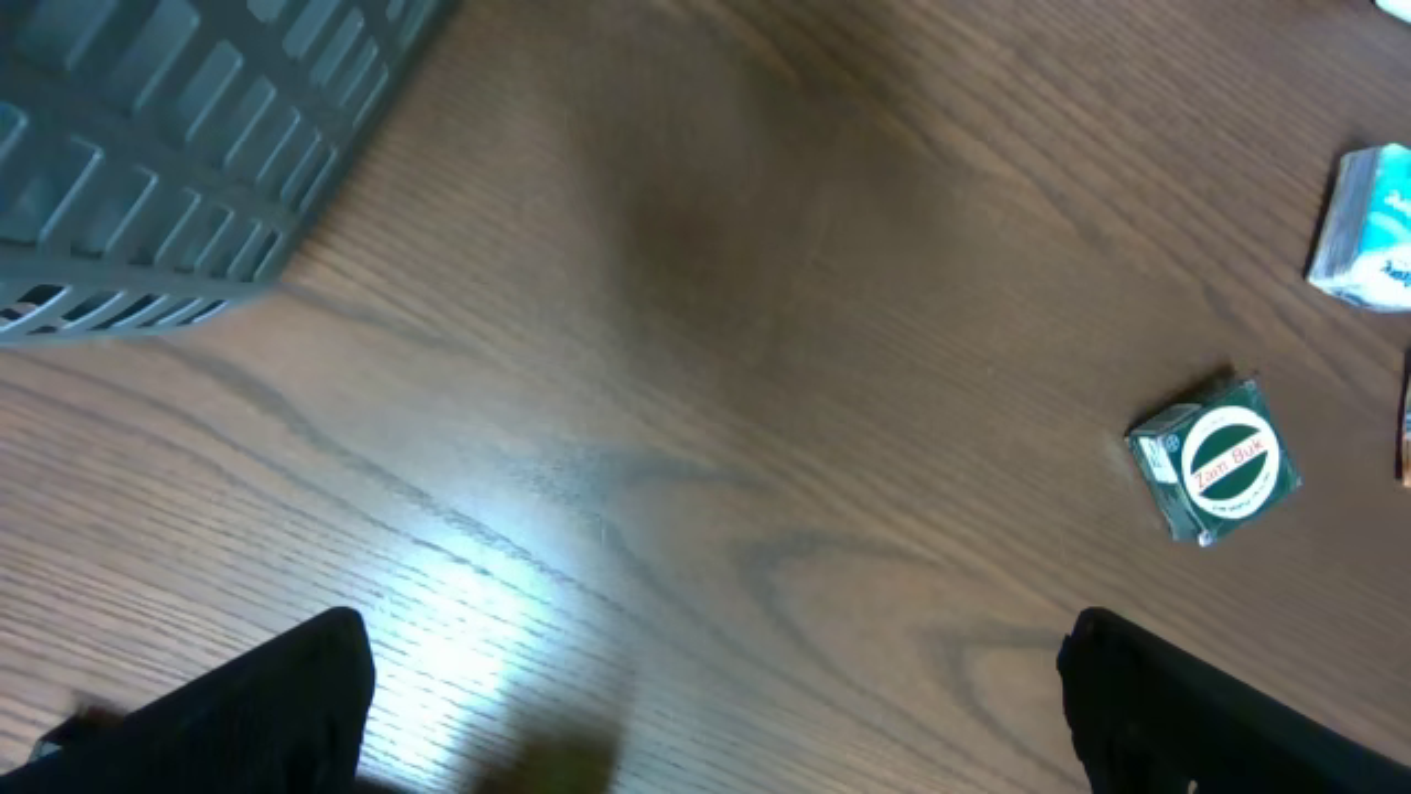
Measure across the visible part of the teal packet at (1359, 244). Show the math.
Physical size ≈ 8.0 cm
Opposite edges: (1359, 153), (1359, 305)
Size in the image = 305 - 153 = 152 px
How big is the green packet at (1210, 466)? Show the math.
Physical size ≈ 6.7 cm
Opposite edges: (1154, 493), (1277, 434)
Size in the image = sqrt((1277 - 1154)^2 + (493 - 434)^2) = 136 px
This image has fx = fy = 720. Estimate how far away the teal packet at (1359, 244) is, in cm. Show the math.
Depth = focal length * physical size / size in the image = 720 * 8.0 / 152 = 37.9 cm
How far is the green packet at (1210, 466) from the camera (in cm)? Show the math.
Depth = focal length * physical size / size in the image = 720 * 6.7 / 136 = 35.5 cm
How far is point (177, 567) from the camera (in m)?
0.304
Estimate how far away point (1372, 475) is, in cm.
39.3
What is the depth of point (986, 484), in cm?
35.9
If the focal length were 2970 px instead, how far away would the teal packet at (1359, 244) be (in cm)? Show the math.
Depth = focal length * physical size / size in the image = 2970 * 8.0 / 152 = 156.3 cm
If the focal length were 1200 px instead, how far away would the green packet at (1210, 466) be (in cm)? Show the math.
Depth = focal length * physical size / size in the image = 1200 * 6.7 / 136 = 59.1 cm
